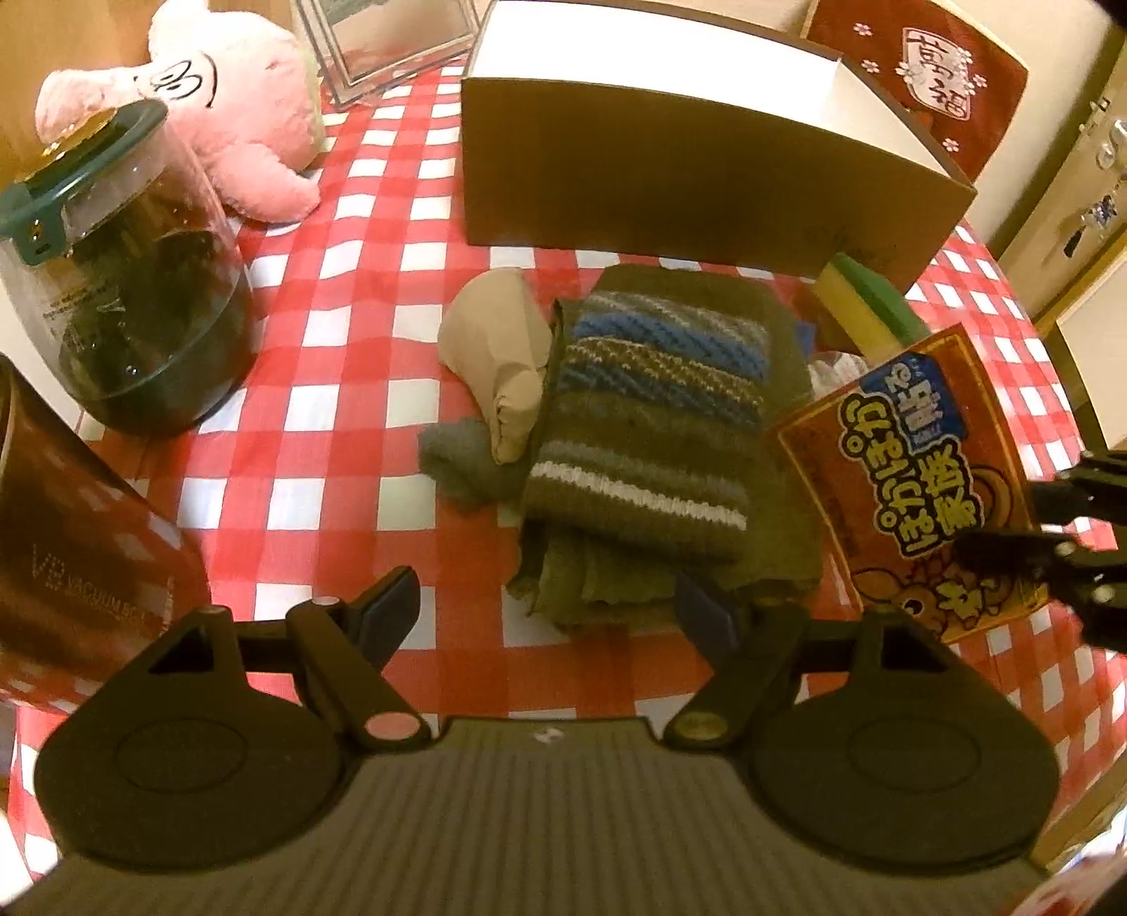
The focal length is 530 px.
Query: Would a person carrying the red-and-white checked cloth at 303,494 over to the striped knit cloth at 659,402 have to move it toward the right or the left side of the photo? Answer in JSON.
Result: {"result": "right"}
Query: Is the striped knit cloth at 659,402 wider than what fits between fingers that open to 50 millimetres? Answer in JSON.
Result: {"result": true}
